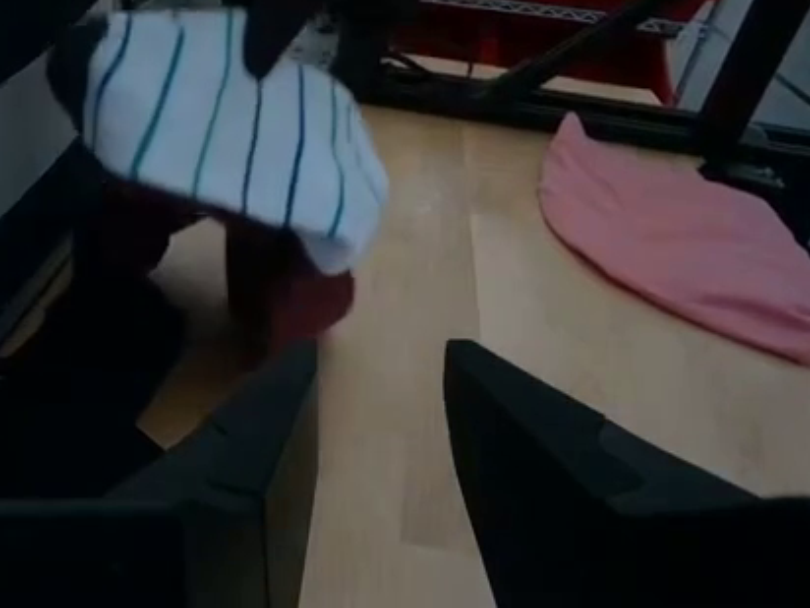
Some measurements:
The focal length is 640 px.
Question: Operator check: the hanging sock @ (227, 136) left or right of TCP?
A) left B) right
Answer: A

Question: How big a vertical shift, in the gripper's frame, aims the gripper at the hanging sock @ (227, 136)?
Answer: Up 19 mm

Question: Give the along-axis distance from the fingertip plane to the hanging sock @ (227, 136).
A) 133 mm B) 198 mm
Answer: A

